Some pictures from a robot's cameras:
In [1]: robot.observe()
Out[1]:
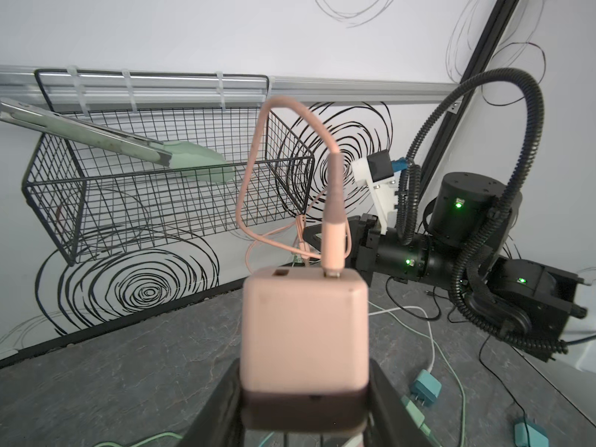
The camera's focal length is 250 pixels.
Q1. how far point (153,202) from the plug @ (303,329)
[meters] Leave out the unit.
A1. 0.468

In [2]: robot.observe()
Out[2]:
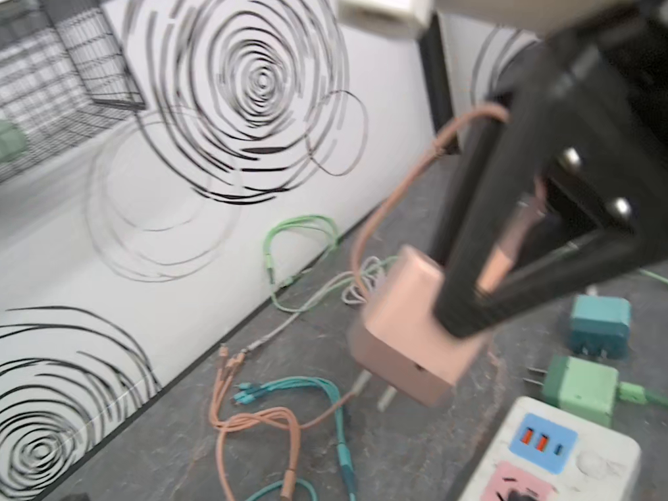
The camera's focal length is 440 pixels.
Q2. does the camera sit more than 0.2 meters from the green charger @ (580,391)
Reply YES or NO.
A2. YES

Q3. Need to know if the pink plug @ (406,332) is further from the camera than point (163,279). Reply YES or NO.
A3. NO

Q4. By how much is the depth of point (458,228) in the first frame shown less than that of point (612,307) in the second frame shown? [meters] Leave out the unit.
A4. 0.149

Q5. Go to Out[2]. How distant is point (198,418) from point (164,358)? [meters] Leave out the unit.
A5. 0.127

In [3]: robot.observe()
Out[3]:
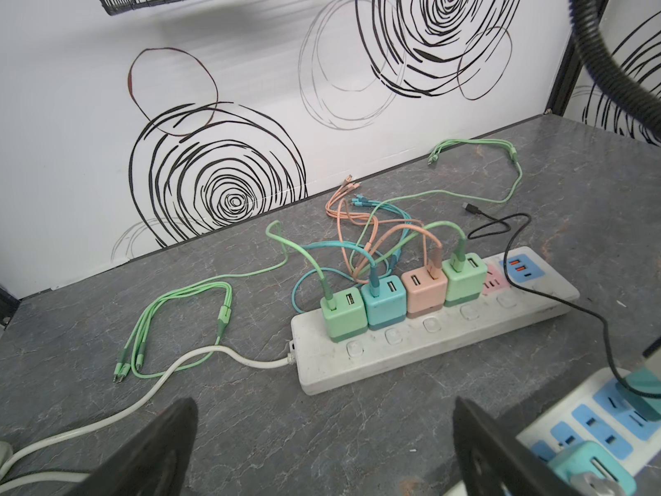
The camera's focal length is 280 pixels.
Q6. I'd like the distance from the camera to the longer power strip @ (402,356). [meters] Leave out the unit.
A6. 0.277

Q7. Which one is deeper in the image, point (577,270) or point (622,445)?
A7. point (577,270)

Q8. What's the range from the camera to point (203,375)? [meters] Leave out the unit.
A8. 0.318

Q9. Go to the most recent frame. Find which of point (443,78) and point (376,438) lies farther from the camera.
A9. point (443,78)

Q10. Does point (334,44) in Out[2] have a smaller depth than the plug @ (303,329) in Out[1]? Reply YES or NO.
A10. NO

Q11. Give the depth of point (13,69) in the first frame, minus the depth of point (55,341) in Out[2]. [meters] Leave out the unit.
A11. -0.216

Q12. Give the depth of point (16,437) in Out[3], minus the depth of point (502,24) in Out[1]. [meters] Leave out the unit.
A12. -0.235

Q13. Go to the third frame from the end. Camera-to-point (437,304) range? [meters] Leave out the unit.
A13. 0.638

